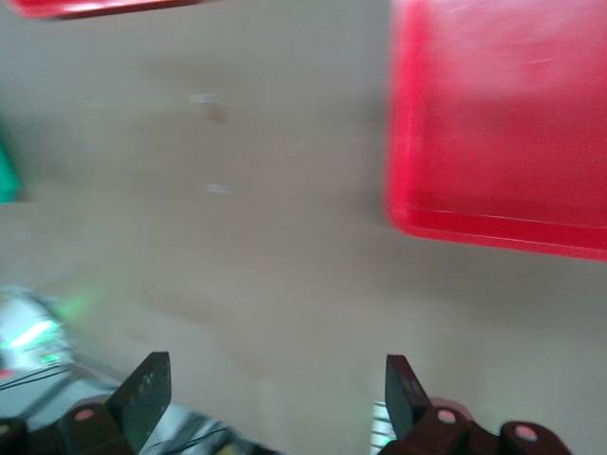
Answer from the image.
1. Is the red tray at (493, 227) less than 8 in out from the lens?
no
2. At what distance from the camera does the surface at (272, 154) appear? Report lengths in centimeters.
50.1 cm
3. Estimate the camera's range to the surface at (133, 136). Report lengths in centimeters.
58.6 cm
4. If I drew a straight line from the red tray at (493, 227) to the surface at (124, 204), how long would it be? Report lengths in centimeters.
60.1 cm
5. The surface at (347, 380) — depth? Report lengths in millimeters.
640 mm
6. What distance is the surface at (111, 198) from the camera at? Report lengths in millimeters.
675 mm
